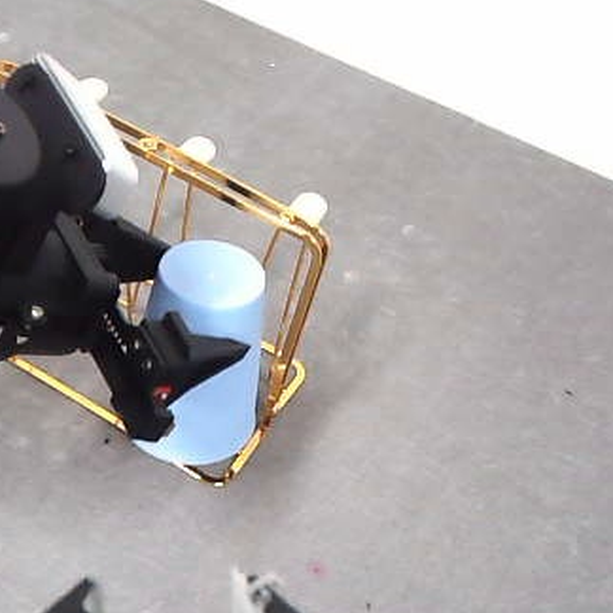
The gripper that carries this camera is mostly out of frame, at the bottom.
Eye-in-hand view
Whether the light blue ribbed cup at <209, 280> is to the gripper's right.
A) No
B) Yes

B) Yes

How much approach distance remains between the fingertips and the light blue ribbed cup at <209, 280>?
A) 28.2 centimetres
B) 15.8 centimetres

A) 28.2 centimetres

